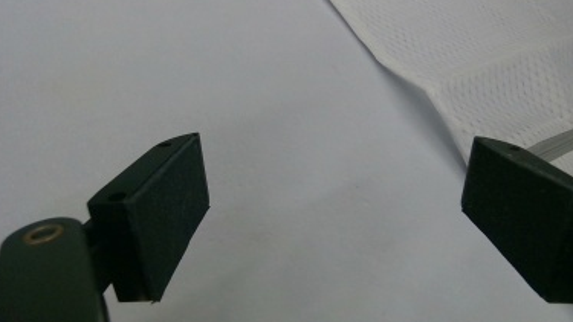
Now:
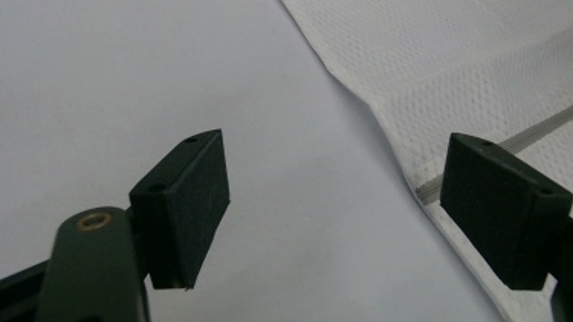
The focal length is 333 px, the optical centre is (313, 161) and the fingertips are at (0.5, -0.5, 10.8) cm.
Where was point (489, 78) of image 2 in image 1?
[548, 66]
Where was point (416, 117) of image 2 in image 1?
[473, 103]
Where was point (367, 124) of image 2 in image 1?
[423, 110]
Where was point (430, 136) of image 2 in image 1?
[491, 122]
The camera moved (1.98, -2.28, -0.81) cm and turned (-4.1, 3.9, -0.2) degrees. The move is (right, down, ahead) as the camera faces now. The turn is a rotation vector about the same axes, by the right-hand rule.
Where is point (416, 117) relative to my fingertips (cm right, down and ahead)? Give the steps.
Match in image 1: (473, 103)
Lens distortion: small
Corrected for the turn = (473, 103) rotated by (4.1, -3.9, 0.2) degrees = (448, 81)
Parallax in y = 81 - 117 = -36 px
Pixels from centre = 81 - 161 = -80 px
Depth = (focal length * move down - pixels from centre * move ahead) / parallax = (333 * (-2.28) - (-80) * (-0.81)) / (-36) = (-759.24 - 64.8) / (-36) = -824.04 / (-36) = 22.9 cm
Right of the camera = (x - centre x) * depth / focal length = (416 - 313) * 22.9 / 333 = 7.1 cm
Down from the camera = (y - centre y) * depth / focal length = (117 - 161) * 22.9 / 333 = -3.0 cm
Offset = (right, down, depth) - fingertips = (7.1, -3.0, 22.9) - (0.5, -0.5, 10.8) = (6.6, -2.5, 12.1) cm
Between the fingers? no
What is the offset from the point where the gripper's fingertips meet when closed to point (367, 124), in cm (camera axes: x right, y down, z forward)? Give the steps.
Match in image 1: (423, 110)
Lens distortion: small
Corrected for the turn = (423, 110) rotated by (4.1, -3.9, 0.2) degrees = (400, 87)
Parallax in y = 87 - 124 = -37 px
Pixels from centre = 87 - 161 = -74 px
Depth = (focal length * move down - pixels from centre * move ahead) / parallax = (333 * (-2.28) - (-74) * (-0.81)) / (-37) = (-759.24 - 59.94) / (-37) = -819.18 / (-37) = 22.1 cm
Right of the camera = (x - centre x) * depth / focal length = (367 - 313) * 22.1 / 333 = 3.6 cm
Down from the camera = (y - centre y) * depth / focal length = (124 - 161) * 22.1 / 333 = -2.5 cm
Offset = (right, down, depth) - fingertips = (3.6, -2.5, 22.1) - (0.5, -0.5, 10.8) = (3.1, -2.0, 11.3) cm
Between the fingers? no
